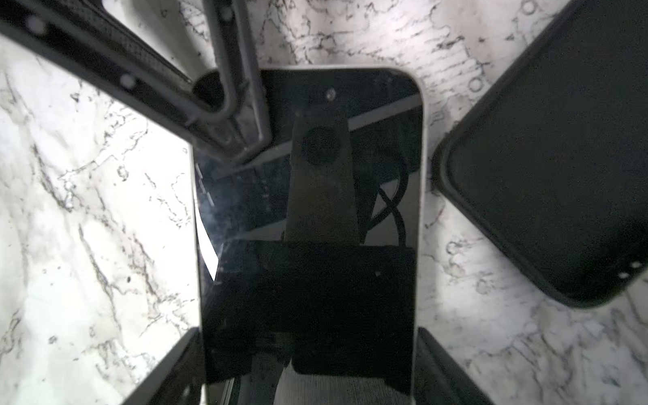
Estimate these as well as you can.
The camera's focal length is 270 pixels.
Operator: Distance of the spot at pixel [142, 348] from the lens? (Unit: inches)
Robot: 4.7 inches
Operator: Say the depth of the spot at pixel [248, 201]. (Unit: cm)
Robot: 8.4 centimeters
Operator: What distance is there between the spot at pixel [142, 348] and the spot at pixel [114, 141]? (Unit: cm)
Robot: 8.6 centimeters
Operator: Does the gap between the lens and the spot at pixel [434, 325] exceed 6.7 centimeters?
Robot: yes
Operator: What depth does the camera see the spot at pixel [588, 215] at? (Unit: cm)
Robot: 10.1 centimeters
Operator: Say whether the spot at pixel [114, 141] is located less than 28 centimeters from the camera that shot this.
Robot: yes
